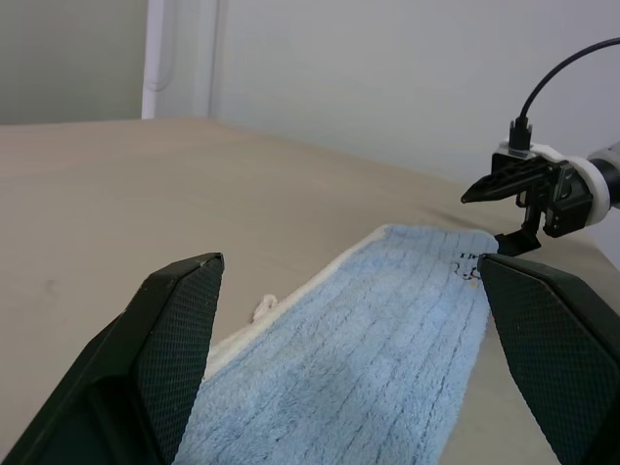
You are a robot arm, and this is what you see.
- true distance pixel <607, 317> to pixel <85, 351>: 88 mm
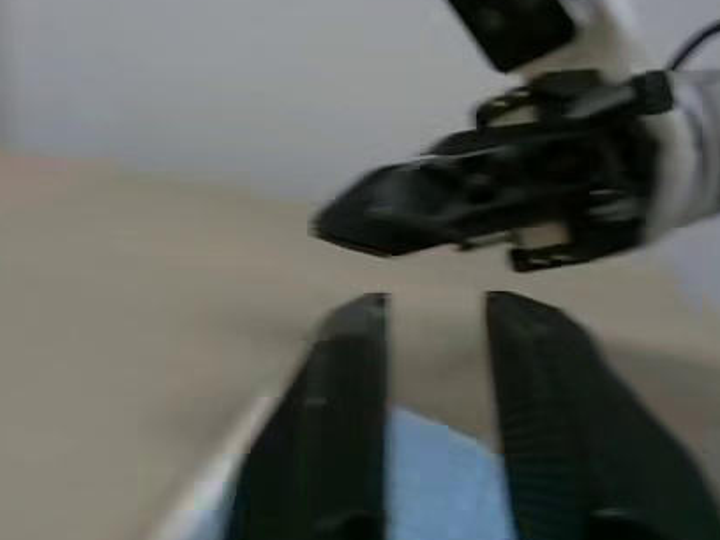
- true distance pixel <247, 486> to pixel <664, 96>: 218 mm
